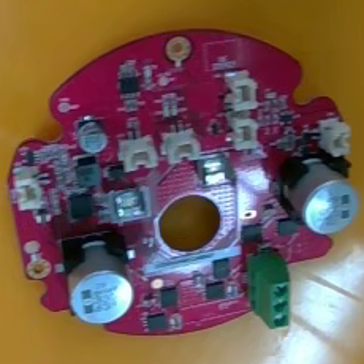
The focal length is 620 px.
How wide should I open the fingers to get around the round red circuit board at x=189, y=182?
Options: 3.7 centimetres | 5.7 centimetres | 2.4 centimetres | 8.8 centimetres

8.8 centimetres

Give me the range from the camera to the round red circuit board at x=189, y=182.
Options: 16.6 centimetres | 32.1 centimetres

16.6 centimetres

